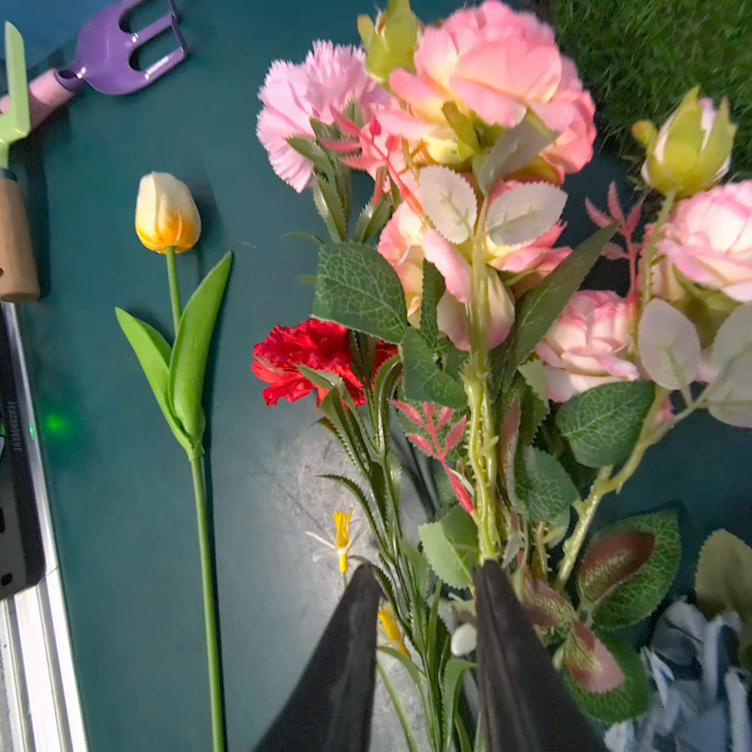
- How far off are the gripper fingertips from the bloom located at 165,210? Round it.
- ~10 inches
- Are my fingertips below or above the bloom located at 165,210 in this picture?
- below
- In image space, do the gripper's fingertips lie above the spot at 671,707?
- yes
